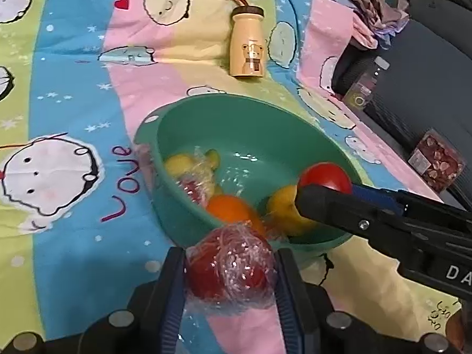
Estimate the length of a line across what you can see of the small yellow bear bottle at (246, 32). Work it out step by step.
Physical size ≈ 6.2 cm
Edge pixels: (230, 33), (263, 32)
Size in the image = √((263 − 230)² + (33 − 32)²) = 33 px
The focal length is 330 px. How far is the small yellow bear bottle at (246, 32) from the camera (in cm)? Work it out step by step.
Depth = focal length × physical size ÷ size in the image = 330 × 6.2 ÷ 33 = 62.0 cm
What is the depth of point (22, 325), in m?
0.17
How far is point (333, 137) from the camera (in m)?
0.58
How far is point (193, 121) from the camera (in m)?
0.34
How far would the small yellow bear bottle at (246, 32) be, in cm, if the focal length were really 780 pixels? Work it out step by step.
Depth = focal length × physical size ÷ size in the image = 780 × 6.2 ÷ 33 = 146.5 cm
